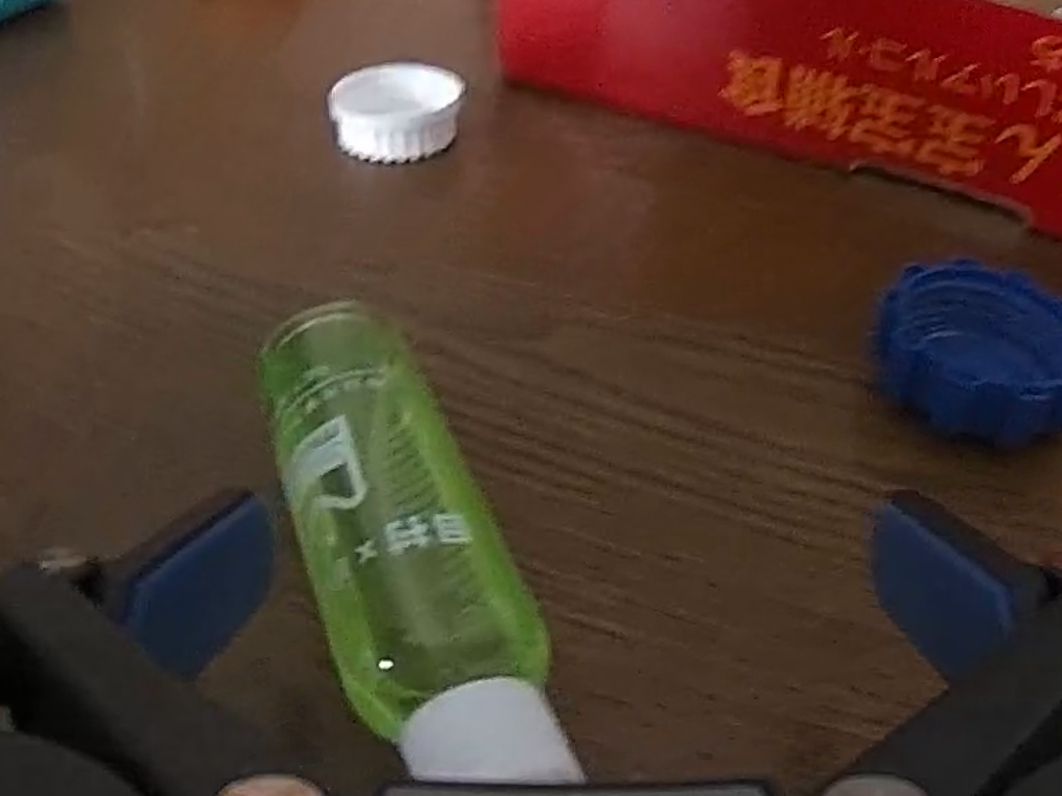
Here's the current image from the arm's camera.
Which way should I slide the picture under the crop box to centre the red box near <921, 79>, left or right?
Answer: left
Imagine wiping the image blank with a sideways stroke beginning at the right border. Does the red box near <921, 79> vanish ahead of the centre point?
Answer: yes
